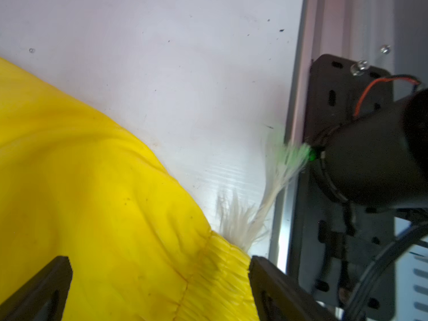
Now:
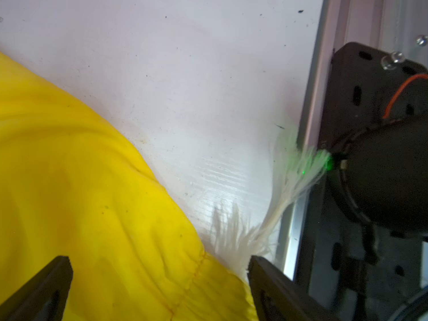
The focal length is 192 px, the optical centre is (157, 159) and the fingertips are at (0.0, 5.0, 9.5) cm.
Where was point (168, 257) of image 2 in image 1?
[182, 234]
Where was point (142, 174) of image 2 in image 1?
[157, 169]
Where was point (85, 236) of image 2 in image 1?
[112, 223]
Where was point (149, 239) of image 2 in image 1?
[165, 221]
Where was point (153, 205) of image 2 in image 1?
[168, 193]
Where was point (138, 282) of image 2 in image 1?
[158, 257]
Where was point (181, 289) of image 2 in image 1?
[194, 260]
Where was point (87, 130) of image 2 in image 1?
[110, 137]
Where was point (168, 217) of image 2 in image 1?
[181, 202]
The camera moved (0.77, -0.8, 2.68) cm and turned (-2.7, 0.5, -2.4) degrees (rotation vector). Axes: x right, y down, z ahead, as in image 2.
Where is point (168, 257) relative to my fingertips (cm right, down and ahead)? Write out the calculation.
In image 1: (182, 234)
Lens distortion: small
With the camera's turn undone = (182, 234) rotated by (2.7, -0.5, 2.4) degrees = (177, 225)
Disparity in y = 225 - 257 = -32 px
Pixels from centre = 225 - 159 = 66 px
Depth = (focal length * move down - pixels from centre * move ahead) / disparity = (192 * (-0.8) - 66 * 2.68) / (-32) = (-153.6 - 176.88) / (-32) = -330.48 / (-32) = 10.3 cm
Right of the camera ~ 0.6 cm
Down from the camera ~ 5.0 cm
Offset = (right, down, depth) - fingertips = (0.6, 5.0, 10.3) - (0.0, 5.0, 9.5) = (0.6, 0.0, 0.8) cm
Between the fingers? maybe
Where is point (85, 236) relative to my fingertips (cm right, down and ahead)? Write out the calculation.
In image 1: (112, 223)
Lens distortion: small
With the camera's turn undone = (112, 223) rotated by (2.7, -0.5, 2.4) degrees = (108, 211)
Disparity in y = 211 - 236 = -25 px
Pixels from centre = 211 - 159 = 52 px
Depth = (focal length * move down - pixels from centre * move ahead) / disparity = (192 * (-0.8) - 52 * 2.68) / (-25) = (-153.6 - 139.36) / (-25) = -292.96 / (-25) = 11.7 cm
Right of the camera ~ -4.4 cm
Down from the camera ~ 4.4 cm
Offset = (right, down, depth) - fingertips = (-4.4, 4.4, 11.7) - (0.0, 5.0, 9.5) = (-4.4, -0.6, 2.2) cm
Between the fingers? no
